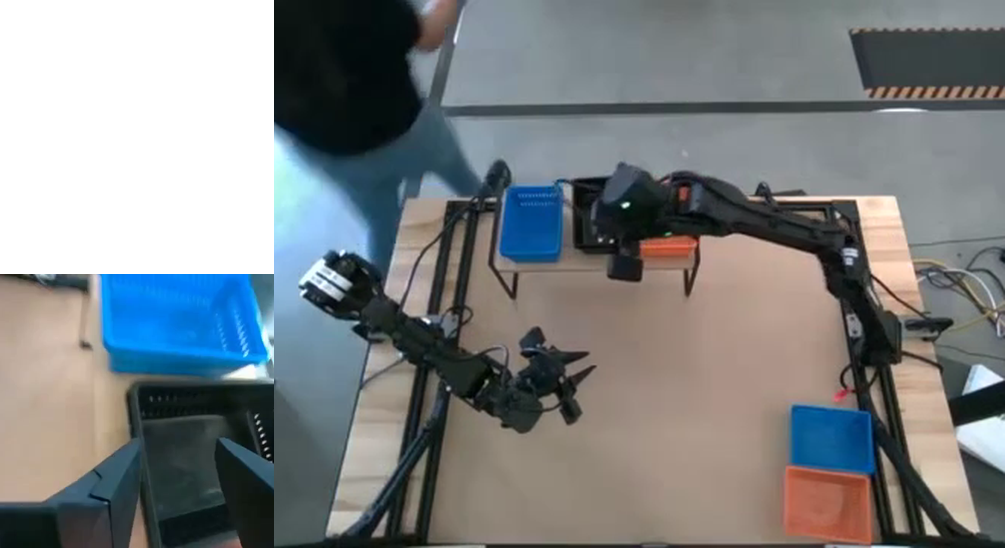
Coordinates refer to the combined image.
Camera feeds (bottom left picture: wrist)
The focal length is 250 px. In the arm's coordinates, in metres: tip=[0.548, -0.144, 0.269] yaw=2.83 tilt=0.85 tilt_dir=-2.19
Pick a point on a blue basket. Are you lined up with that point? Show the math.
Blue basket: pixel (178, 320)
Going straight down, the gripper lands at: (106, 502)
Offset right in the picture ≈ 0.110 m
Offset up in the picture ≈ 0.355 m
Picture right, in the arm's axes = (cos(yaw), sin(yaw)) = (cos(2.83), sin(2.83)) = (-0.952, 0.307)
Picture up, in the arm's axes = (-sin(yaw), cos(yaw)) = (-0.307, -0.952)
Move = offset right * picture right + offset up * picture up = 0.110 * (-0.952, 0.307) + 0.355 * (-0.307, -0.952) = (-0.214, -0.304) m
Target = tip + move = (0.548, -0.144) + (-0.214, -0.304) = (0.334, -0.448) m
Length of the move = sqrt((-0.214)^2 + (-0.304)^2) = 0.372 m
Lined up (within 0.02 m)? 0.372 >= 0.02, so no
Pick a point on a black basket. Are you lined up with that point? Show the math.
Black basket: pixel (186, 457)
Going straight down, the gripper lands at: (106, 502)
Offset right in the picture ≈ 0.122 m
Offset up in the picture ≈ 0.074 m
Picture right, in the arm's axes = (cos(yaw), sin(yaw)) = (cos(2.83), sin(2.83)) = (-0.952, 0.307)
Picture up, in the arm's axes = (-sin(yaw), cos(yaw)) = (-0.307, -0.952)
Move = offset right * picture right + offset up * picture up = 0.122 * (-0.952, 0.307) + 0.074 * (-0.307, -0.952) = (-0.139, -0.033) m
Target = tip + move = (0.548, -0.144) + (-0.139, -0.033) = (0.409, -0.177) m
Length of the move = sqrt((-0.139)^2 + (-0.033)^2) = 0.143 m
Lined up (within 0.02 m)? 0.143 >= 0.02, so no
